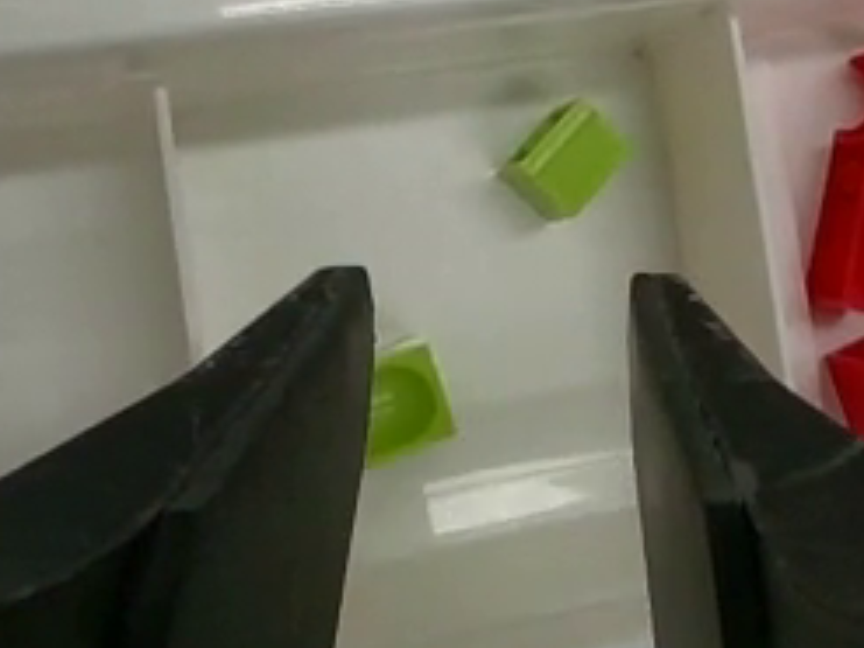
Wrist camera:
To decrease the gap between the green lego seen at [568, 159] and the lime green brick seen at [411, 415] by moving only the green lego seen at [568, 159], do I sweep it right or left in the image?
Left.
Slicing the image top to bottom at a point between the lime green brick seen at [411, 415] and the green lego seen at [568, 159], would the green lego seen at [568, 159] be in the left or right half?
Right.
Counting pixel rows from the top of the image, which of the lime green brick seen at [411, 415] or the green lego seen at [568, 159] has the lower row index?
The green lego.
Which of the lime green brick seen at [411, 415] or the green lego seen at [568, 159] survives longer if the picture is cropped downward from its top?
The lime green brick.
